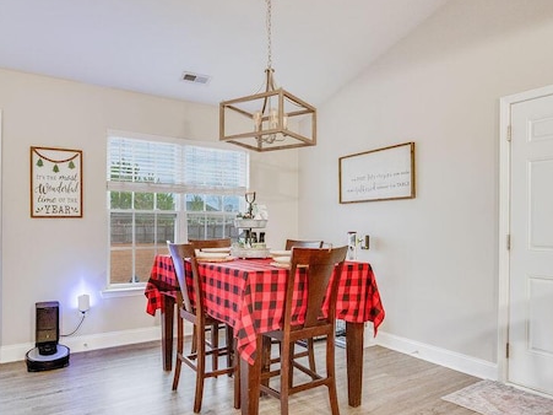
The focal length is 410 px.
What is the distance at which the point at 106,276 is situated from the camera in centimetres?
379

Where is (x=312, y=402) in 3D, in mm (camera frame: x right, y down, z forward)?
(231, 1289, 2662)

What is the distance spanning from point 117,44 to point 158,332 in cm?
270

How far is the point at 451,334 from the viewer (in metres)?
3.43

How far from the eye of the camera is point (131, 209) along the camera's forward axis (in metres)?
3.99

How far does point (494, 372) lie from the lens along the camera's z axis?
10.3 ft

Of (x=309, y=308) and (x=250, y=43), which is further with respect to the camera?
(x=250, y=43)

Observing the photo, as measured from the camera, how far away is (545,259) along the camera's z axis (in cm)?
293

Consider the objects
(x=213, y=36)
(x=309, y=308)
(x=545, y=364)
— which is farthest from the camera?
(x=213, y=36)

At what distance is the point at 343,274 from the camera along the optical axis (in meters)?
2.53

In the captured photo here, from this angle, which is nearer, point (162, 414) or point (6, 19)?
point (162, 414)

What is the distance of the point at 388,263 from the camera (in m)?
3.98

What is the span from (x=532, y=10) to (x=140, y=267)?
12.7 ft

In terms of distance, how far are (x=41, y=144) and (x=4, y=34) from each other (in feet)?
2.91

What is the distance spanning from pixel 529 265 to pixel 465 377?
975 millimetres

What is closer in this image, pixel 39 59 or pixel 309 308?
pixel 309 308

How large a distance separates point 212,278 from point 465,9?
297cm

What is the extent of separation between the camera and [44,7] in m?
2.87

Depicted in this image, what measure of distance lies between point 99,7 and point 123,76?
0.84m

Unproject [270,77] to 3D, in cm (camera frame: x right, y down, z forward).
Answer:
(-5, -82, 264)

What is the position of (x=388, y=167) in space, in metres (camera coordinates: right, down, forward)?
(1.05, -0.37, 3.99)

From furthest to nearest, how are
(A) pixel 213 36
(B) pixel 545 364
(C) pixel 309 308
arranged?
(A) pixel 213 36, (B) pixel 545 364, (C) pixel 309 308

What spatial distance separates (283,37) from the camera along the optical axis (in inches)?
143
